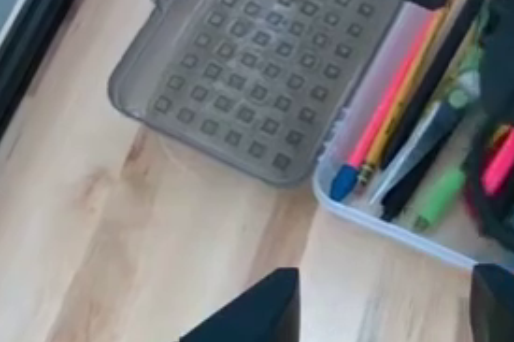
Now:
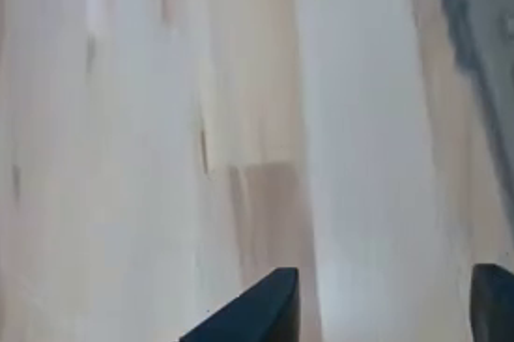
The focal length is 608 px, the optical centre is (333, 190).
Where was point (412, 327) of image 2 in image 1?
[364, 230]
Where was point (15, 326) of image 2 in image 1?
[150, 153]
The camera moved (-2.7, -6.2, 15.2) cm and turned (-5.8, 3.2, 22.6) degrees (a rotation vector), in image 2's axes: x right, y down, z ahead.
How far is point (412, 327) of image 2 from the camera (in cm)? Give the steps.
Same point in image 1: (364, 230)
Lens distortion: small
With the camera's turn undone = (364, 230) rotated by (5.8, -3.2, -22.6) degrees = (332, 162)
Disparity in y = 162 - 327 = -165 px
Pixels from centre = 162 - 190 = -28 px
Depth = (focal length * move down - pixels from centre * move ahead) / disparity = (608 * (-6.2) - (-28) * 15.2) / (-165) = (-3769.6 - (-425.6)) / (-165) = -3344 / (-165) = 20.3 cm
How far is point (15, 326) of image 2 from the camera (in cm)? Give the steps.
Same point in image 1: (150, 153)
Lens distortion: small
With the camera's turn undone = (150, 153) rotated by (5.8, -3.2, -22.6) degrees = (100, 173)
Disparity in y = 173 - 326 = -153 px
Pixels from centre = 173 - 190 = -17 px
Depth = (focal length * move down - pixels from centre * move ahead) / disparity = (608 * (-6.2) - (-17) * 15.2) / (-153) = (-3769.6 - (-258.4)) / (-153) = -3511.2 / (-153) = 22.9 cm
